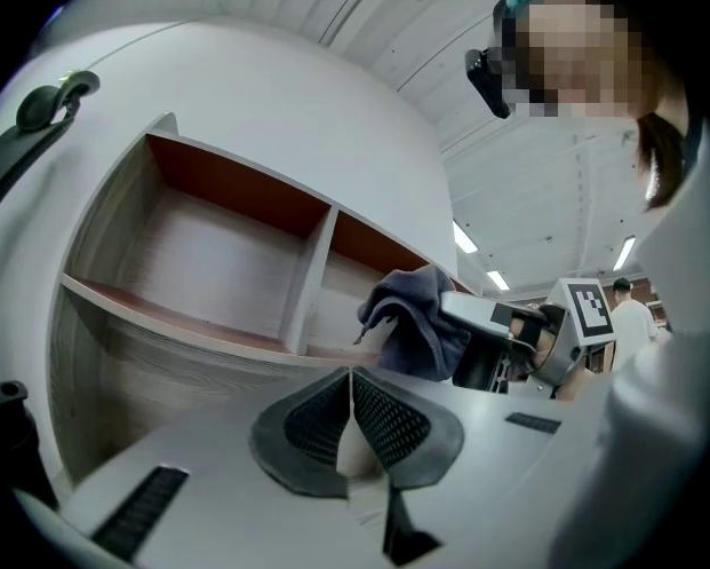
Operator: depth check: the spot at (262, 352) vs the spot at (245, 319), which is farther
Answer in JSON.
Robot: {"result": "spot at (245, 319)"}
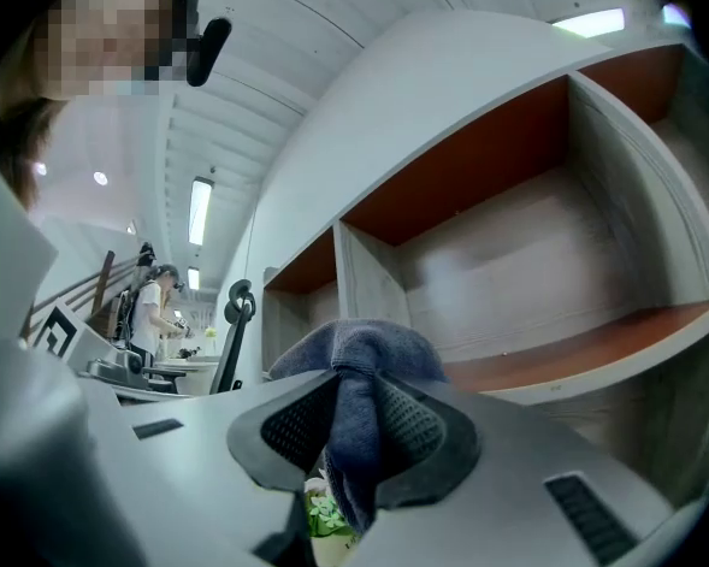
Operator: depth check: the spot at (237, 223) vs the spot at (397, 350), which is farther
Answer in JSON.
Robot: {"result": "spot at (237, 223)"}
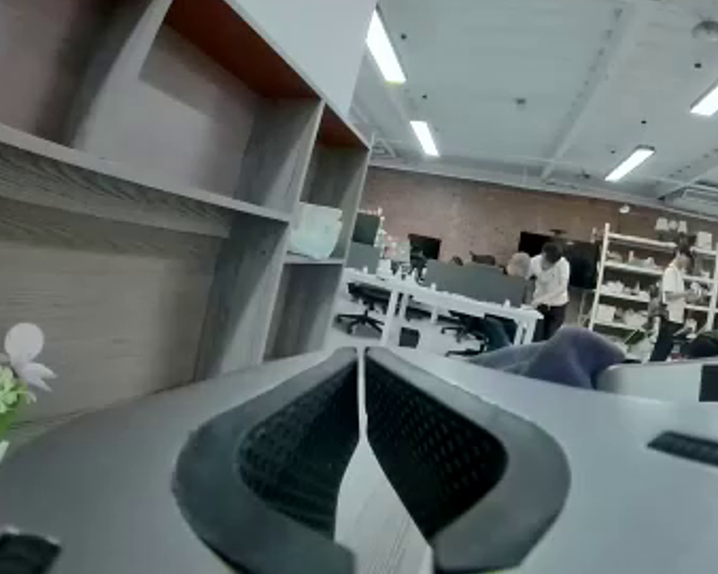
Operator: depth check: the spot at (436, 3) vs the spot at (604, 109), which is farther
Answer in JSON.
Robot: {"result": "spot at (604, 109)"}
